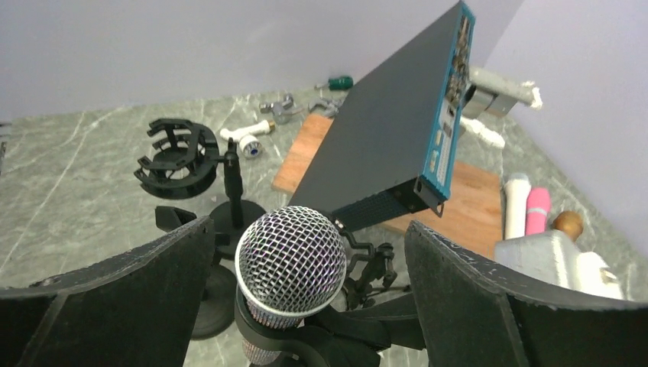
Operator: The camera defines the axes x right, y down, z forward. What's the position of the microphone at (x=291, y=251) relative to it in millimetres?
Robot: (-14, 29, 146)
